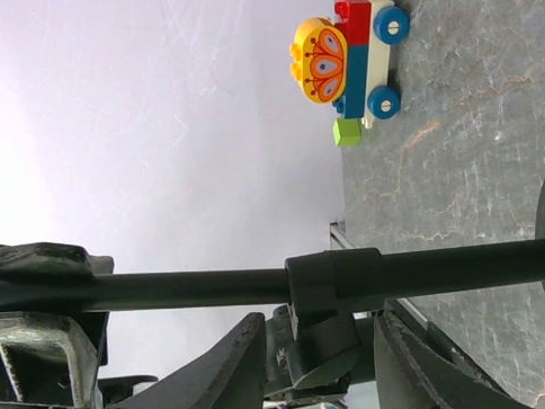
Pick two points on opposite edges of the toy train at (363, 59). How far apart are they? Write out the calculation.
True span ≈ 9.6 cm
Opposite edges: (308, 96), (408, 31)
Span in pixels = √((408 − 308)² + (96 − 31)²) = 119 px
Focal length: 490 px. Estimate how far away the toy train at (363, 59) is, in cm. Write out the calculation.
Depth = focal length × true span / span in pixels = 490 × 9.6 / 119 = 39.5 cm
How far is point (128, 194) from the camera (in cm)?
66.7
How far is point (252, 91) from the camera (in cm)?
66.2
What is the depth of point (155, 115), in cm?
64.5
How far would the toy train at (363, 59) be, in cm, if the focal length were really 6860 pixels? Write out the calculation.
Depth = focal length × true span / span in pixels = 6860 × 9.6 / 119 = 553.4 cm
